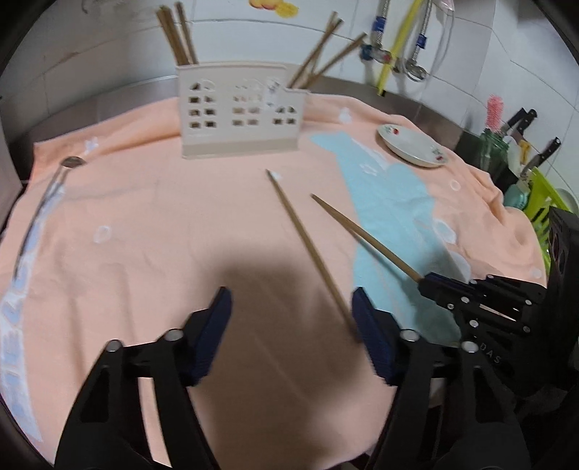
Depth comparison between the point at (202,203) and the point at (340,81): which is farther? The point at (340,81).
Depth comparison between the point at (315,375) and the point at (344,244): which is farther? The point at (344,244).
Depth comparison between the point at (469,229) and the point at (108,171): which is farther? The point at (469,229).
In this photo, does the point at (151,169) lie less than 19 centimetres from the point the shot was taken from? No.
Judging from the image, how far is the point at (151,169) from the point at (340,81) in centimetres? 43.0 centimetres.
